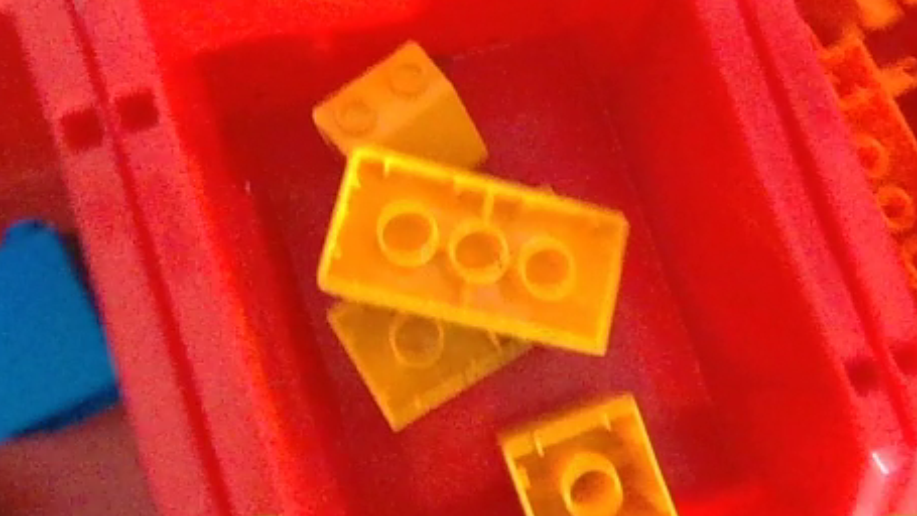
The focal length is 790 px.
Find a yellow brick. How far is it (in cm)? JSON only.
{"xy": [404, 107], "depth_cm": 19.3}
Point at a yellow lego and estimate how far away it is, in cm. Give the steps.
Position in the image: (583, 466)
Endpoints: (526, 514), (659, 466)
Size in pixels = sqrt((659 - 526)^2 + (514 - 466)^2) = 141 px
True size ≈ 3.2 cm
Distance from the camera = focal length * true size / size in pixels = 790 * 3.2 / 141 = 17.9 cm
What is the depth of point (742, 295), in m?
0.189
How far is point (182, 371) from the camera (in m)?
0.134
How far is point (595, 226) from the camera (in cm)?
18.4
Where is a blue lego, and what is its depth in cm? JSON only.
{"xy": [29, 361], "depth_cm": 17.1}
